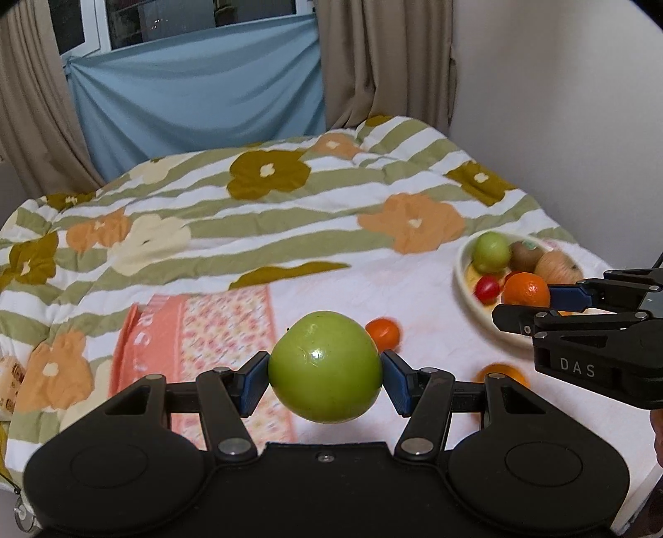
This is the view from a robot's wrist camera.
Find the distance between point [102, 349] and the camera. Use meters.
0.536 meters
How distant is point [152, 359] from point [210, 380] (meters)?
0.253 meters
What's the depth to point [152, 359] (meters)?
0.296 meters
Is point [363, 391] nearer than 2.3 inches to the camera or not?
No
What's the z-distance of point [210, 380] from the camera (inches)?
3.9 inches
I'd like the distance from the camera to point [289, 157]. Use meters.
0.898 meters
